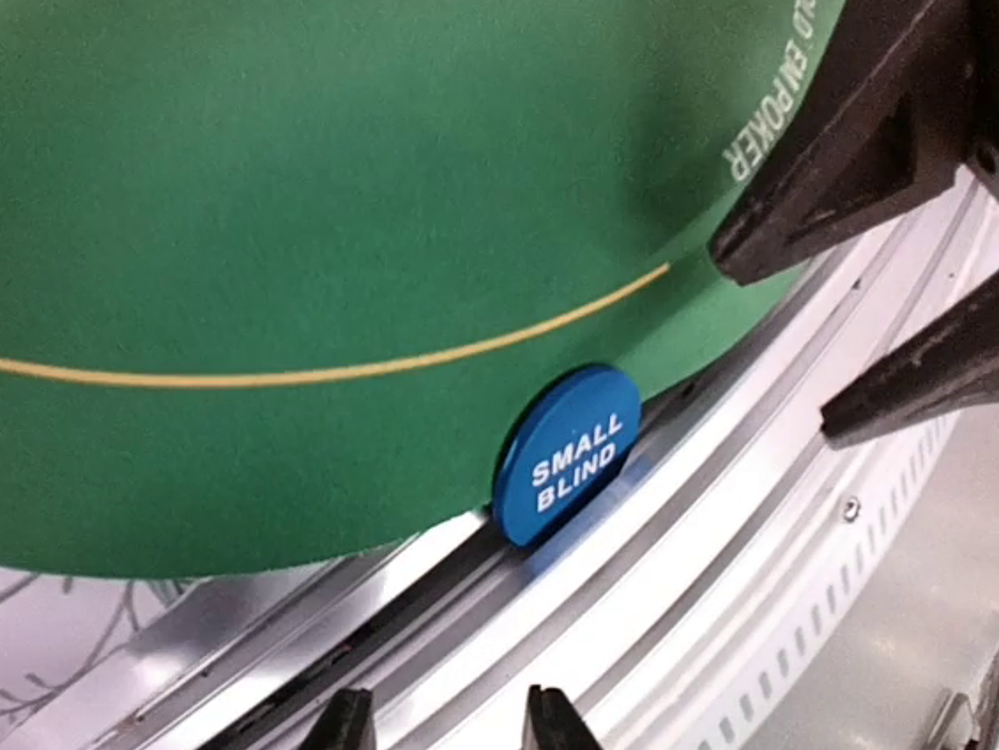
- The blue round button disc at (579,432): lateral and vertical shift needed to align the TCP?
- 2.9 cm right / 2.4 cm up.
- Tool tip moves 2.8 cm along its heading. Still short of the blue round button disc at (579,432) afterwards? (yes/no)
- Yes.
